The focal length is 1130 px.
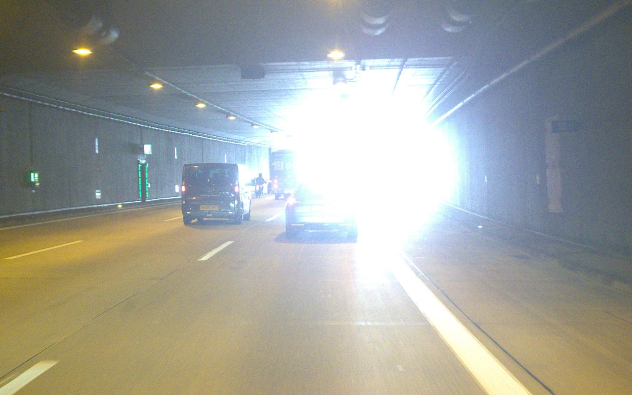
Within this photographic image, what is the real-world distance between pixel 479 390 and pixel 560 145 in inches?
690

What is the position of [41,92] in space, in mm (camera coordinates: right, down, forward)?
(-9817, -3610, 40603)

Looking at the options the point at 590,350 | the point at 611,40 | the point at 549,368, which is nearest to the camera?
the point at 549,368

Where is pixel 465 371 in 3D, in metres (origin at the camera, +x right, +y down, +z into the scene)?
(1.20, 1.40, 8.93)

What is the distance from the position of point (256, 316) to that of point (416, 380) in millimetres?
3996

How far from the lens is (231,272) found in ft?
58.5

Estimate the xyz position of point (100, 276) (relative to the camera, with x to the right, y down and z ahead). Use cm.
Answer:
(-318, 124, 1683)

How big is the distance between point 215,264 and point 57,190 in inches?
1006

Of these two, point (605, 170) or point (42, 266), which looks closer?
point (42, 266)

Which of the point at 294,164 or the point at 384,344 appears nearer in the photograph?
the point at 384,344

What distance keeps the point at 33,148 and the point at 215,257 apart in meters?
21.3

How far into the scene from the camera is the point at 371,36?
106 ft

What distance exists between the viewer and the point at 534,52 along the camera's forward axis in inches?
1107

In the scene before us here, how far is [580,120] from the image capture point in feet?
71.9

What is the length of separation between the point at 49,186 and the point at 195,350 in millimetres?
33626

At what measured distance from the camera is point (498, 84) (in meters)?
32.3

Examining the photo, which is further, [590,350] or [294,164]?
[294,164]

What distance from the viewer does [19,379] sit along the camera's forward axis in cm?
847

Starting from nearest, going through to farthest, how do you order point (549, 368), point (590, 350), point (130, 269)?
1. point (549, 368)
2. point (590, 350)
3. point (130, 269)

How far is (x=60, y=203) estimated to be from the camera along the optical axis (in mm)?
43821

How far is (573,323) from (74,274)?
8.33m

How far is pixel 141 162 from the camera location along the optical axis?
5893cm

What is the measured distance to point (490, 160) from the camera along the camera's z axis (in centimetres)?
3808
